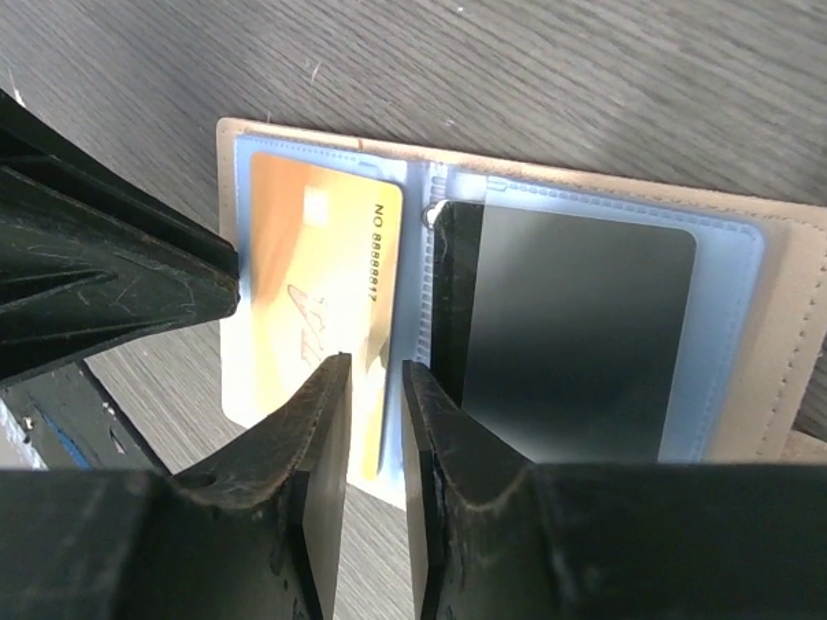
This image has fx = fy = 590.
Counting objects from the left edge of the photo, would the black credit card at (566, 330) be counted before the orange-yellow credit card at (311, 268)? no
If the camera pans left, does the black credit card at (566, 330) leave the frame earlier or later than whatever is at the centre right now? earlier
